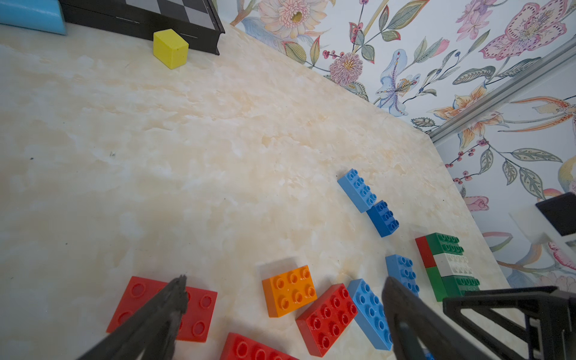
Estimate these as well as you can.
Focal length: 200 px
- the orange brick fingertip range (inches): 4
